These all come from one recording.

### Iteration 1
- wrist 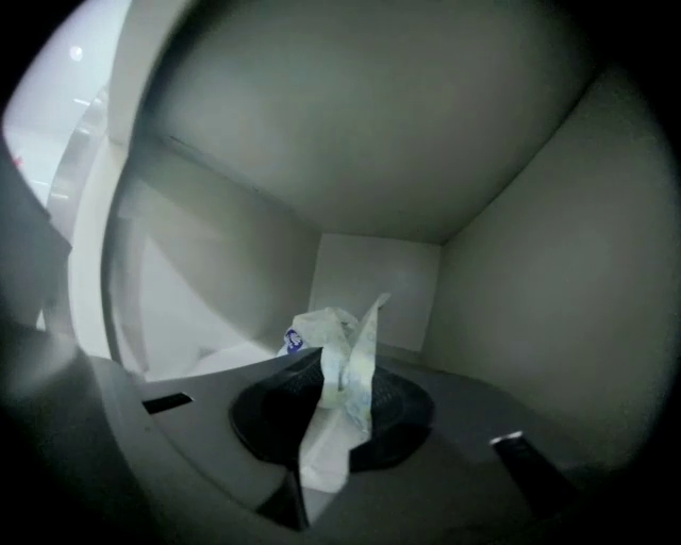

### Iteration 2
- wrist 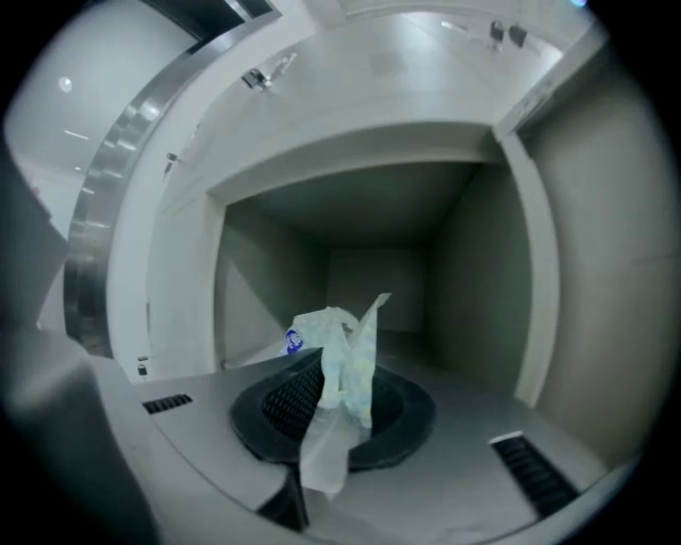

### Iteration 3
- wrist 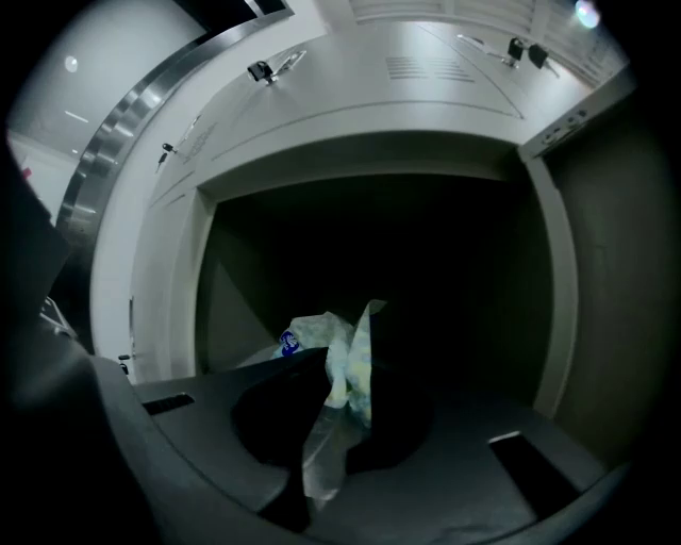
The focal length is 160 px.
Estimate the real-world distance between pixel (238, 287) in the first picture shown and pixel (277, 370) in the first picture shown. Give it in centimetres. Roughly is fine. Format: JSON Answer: {"result_cm": 18}
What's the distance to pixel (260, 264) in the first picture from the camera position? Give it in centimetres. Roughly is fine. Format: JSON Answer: {"result_cm": 23}
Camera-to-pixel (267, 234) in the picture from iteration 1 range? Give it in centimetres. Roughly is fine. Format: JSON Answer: {"result_cm": 24}
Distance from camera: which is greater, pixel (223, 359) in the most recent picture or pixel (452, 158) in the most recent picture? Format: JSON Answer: {"result": "pixel (223, 359) in the most recent picture"}
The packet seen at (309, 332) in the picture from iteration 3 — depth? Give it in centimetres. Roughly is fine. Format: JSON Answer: {"result_cm": 14}
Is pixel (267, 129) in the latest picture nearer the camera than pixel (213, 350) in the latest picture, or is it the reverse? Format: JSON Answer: {"result": "pixel (267, 129) in the latest picture"}
